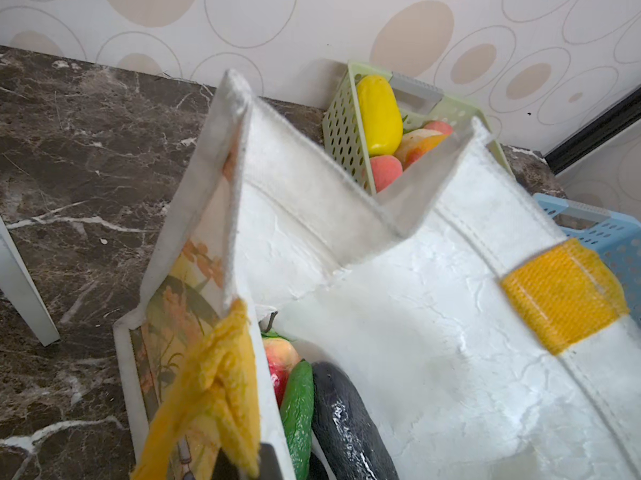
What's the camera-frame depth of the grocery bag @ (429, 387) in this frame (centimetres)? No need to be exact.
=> around 23 cm
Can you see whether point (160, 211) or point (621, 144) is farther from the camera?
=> point (621, 144)
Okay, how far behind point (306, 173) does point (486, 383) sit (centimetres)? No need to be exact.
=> around 9 cm
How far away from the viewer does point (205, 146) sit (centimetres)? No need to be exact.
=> around 12 cm
